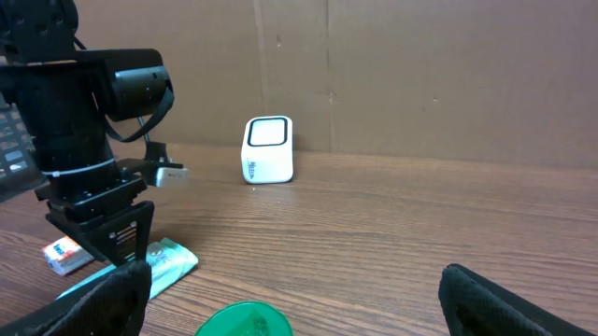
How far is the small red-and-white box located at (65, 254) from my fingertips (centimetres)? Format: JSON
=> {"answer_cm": 39.0}
